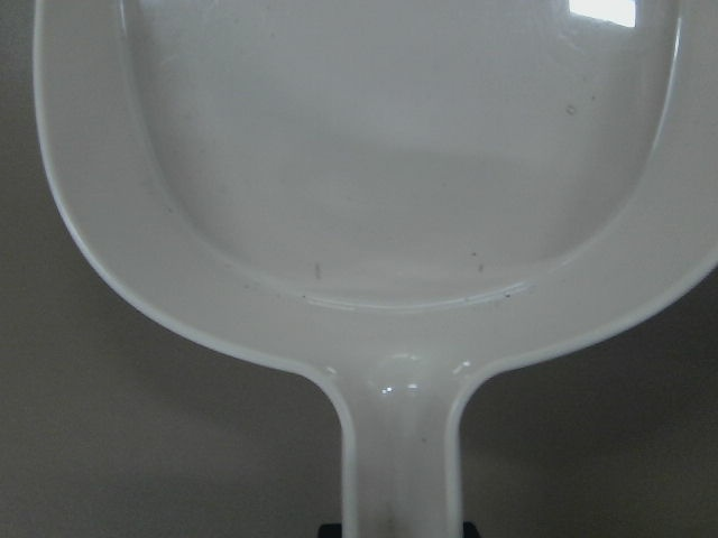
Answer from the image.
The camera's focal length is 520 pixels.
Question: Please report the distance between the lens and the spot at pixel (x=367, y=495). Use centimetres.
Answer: 13.9

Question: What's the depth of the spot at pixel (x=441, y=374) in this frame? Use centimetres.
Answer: 15.5

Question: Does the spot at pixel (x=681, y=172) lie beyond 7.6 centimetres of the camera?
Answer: yes

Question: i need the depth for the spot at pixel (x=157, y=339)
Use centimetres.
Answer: 25.1

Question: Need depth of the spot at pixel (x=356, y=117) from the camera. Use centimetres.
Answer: 20.2

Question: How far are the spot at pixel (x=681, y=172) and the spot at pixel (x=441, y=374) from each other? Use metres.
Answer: 0.108

